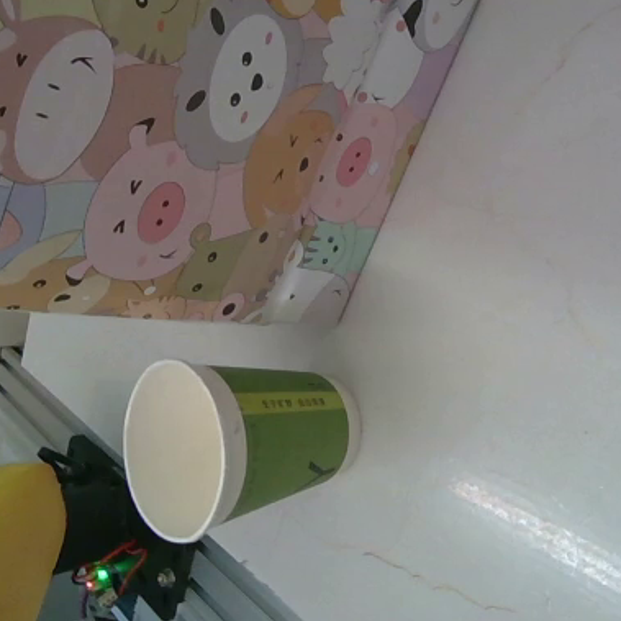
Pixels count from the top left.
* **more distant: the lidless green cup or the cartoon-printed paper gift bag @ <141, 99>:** The lidless green cup
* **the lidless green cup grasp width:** 71 mm
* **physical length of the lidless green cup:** 123 mm
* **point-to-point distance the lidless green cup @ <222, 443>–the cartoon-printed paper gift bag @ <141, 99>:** 153 mm
